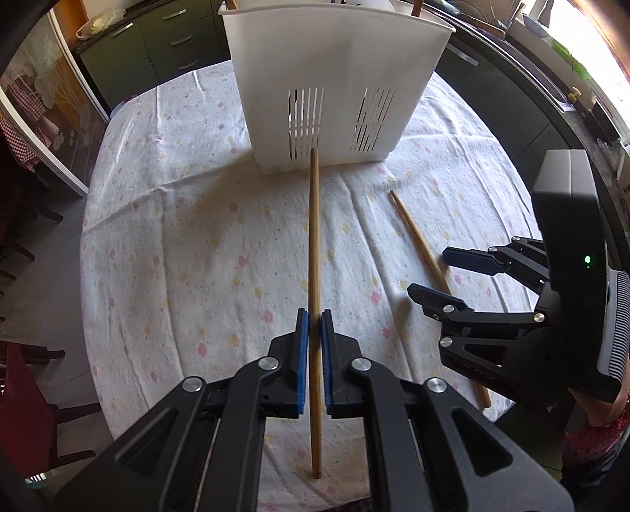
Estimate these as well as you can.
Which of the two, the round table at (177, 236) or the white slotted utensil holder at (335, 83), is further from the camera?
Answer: round table
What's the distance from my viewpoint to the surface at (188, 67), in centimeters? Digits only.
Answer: 111.5
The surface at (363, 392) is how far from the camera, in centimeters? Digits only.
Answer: 6.9
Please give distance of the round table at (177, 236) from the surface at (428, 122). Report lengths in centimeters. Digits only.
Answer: 32.4
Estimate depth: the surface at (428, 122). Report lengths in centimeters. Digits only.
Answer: 25.7
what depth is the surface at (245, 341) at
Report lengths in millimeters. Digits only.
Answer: 173
